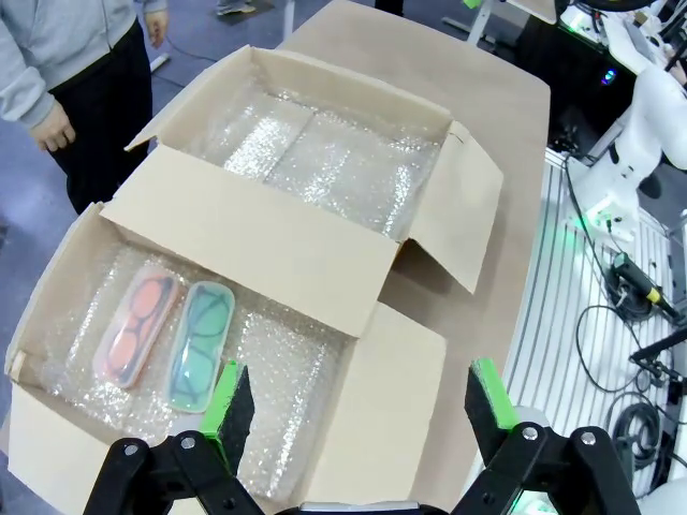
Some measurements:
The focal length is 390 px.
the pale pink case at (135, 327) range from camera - 0.455m
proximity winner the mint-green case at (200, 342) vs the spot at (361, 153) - The mint-green case at (200, 342)
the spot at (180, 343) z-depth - 0.436m
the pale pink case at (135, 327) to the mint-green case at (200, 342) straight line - 0.103m
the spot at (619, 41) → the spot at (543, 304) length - 1.843m
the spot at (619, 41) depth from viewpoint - 1.462m
